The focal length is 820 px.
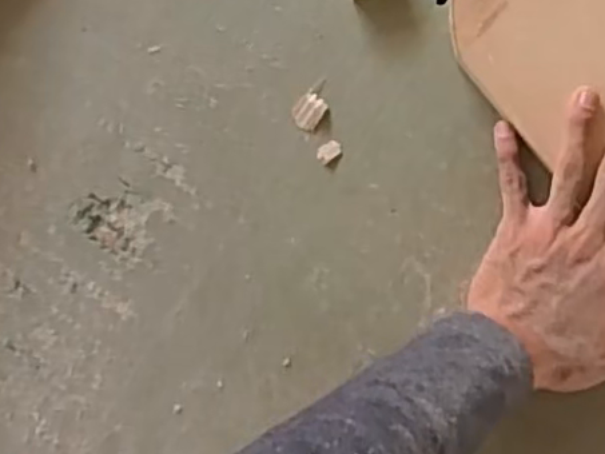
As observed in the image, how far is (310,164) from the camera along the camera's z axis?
56.2 cm

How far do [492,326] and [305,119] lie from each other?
18.6 cm

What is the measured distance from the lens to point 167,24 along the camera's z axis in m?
0.577

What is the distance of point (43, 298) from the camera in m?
0.588

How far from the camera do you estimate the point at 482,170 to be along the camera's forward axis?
550 mm

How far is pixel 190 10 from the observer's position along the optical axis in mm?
574

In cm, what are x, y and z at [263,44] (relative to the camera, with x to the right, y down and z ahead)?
(-2.7, -12.9, 56.8)

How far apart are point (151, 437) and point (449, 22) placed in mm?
344

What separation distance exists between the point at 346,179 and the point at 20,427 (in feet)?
0.907

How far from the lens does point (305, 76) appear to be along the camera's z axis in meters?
0.563

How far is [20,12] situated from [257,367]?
304 mm

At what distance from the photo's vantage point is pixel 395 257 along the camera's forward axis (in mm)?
552

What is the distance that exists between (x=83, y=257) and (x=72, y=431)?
117 mm

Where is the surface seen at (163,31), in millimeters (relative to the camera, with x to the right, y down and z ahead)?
(-98, -140, 577)

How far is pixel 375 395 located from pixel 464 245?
152 millimetres

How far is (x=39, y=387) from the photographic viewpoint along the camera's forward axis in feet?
1.918

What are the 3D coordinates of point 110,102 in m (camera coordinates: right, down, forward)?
(-0.135, -0.090, 0.582)

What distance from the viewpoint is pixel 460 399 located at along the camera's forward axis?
1.469ft
